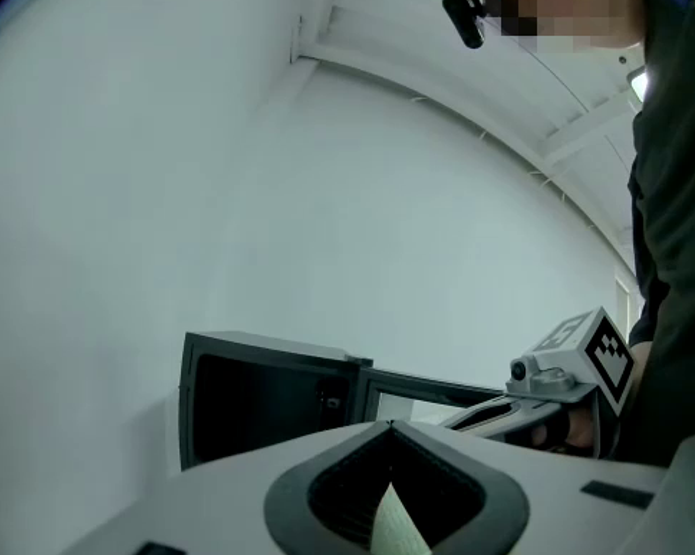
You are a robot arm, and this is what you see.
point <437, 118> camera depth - 139 centimetres
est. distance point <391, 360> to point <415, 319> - 25 centimetres
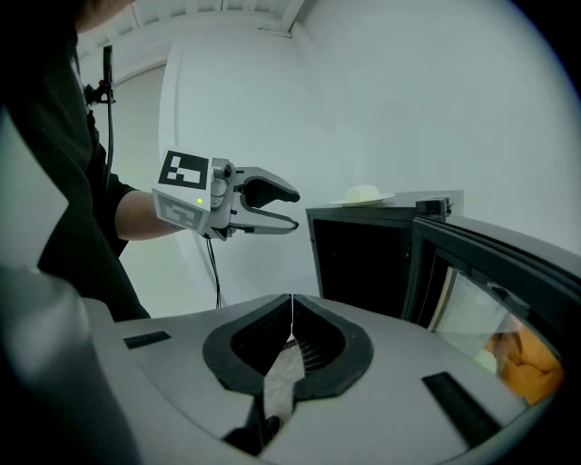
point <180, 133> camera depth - 53 centimetres
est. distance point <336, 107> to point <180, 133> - 96 centimetres
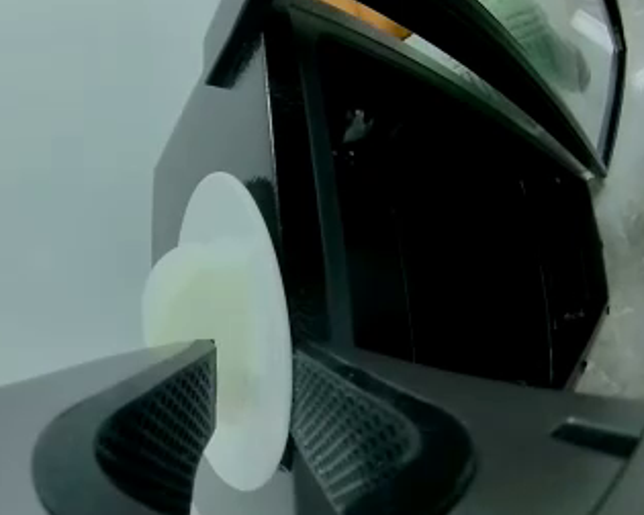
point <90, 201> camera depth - 47 centimetres
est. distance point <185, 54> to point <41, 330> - 71 centimetres
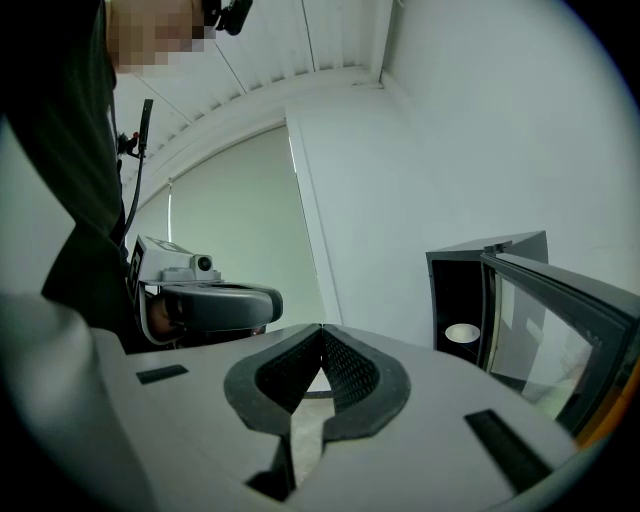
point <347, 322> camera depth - 98 centimetres
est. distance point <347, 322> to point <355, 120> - 157 centimetres
